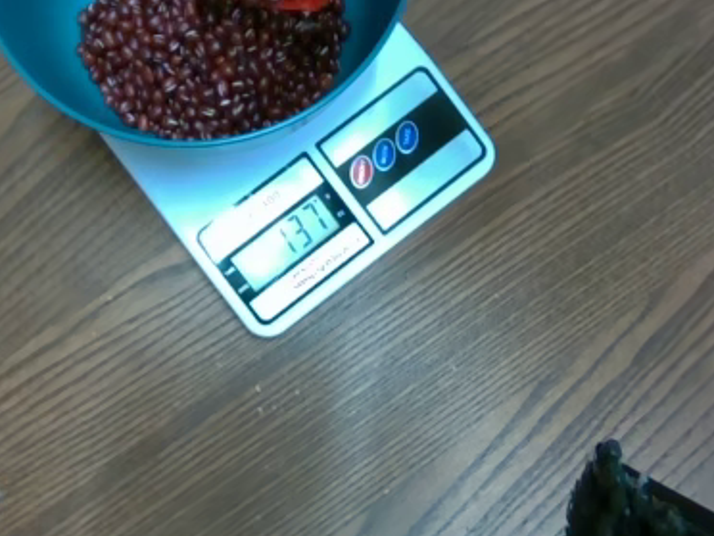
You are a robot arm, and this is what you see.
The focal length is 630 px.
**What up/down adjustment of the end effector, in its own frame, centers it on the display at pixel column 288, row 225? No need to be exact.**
43 mm down

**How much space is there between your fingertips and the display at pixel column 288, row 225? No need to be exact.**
Around 214 mm

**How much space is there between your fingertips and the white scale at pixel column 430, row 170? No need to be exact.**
Around 239 mm

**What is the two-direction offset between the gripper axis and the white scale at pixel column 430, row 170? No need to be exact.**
71 mm right; 20 mm down

